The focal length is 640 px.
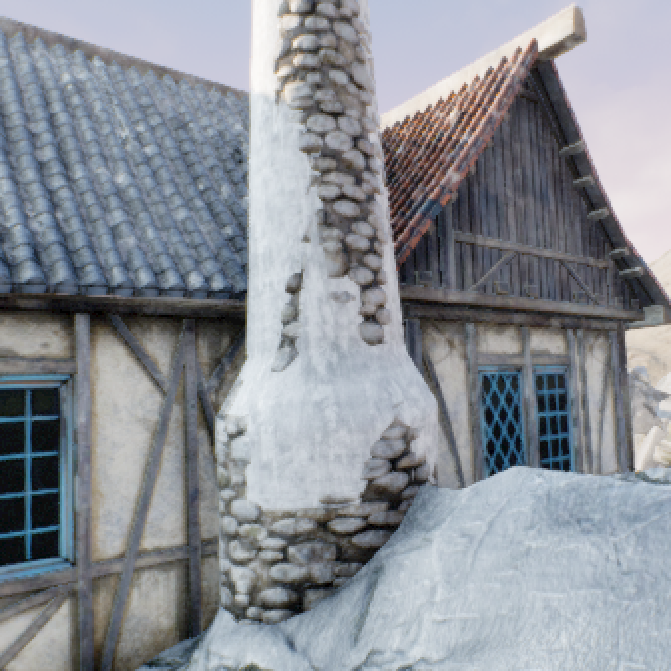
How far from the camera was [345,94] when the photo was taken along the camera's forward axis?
4.94m

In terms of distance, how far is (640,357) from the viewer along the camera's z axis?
5146 cm

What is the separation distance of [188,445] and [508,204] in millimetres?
4001

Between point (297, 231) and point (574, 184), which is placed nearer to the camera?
point (297, 231)

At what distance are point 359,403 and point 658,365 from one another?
172 feet

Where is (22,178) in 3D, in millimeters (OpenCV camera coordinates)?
(-2326, -1187, 5187)

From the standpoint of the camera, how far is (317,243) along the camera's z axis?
469 cm

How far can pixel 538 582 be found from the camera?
135 inches

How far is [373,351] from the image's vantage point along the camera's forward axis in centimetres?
470

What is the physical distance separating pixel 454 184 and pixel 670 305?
3.87 metres

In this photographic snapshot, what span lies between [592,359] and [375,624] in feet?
16.1

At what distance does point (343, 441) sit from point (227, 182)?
333 cm

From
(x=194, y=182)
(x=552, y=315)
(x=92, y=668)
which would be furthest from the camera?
(x=552, y=315)

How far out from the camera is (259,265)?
4.91 m

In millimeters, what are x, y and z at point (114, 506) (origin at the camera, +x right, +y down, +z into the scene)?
(-1577, 1251, 4859)

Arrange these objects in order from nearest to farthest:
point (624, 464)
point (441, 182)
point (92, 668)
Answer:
point (92, 668), point (441, 182), point (624, 464)

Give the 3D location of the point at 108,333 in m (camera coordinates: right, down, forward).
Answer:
(-1.65, -0.01, 4.98)

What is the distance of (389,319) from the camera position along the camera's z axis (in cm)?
485

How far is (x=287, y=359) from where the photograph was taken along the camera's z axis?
464cm

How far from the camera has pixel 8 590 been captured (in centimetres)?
441

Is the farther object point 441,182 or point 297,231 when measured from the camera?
point 441,182

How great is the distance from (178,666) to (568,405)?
15.7ft

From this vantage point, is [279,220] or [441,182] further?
[441,182]
